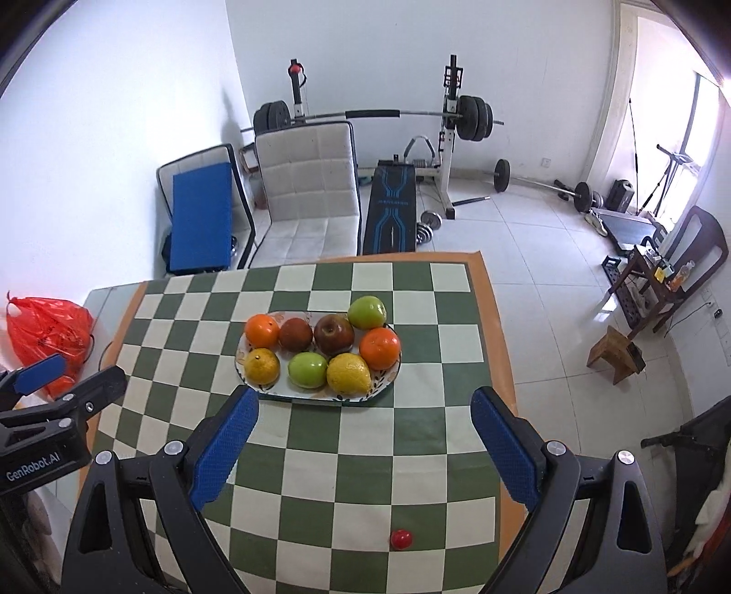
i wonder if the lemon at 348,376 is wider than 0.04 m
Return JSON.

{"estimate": true}

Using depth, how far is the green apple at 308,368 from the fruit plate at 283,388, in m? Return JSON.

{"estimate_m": 0.067}

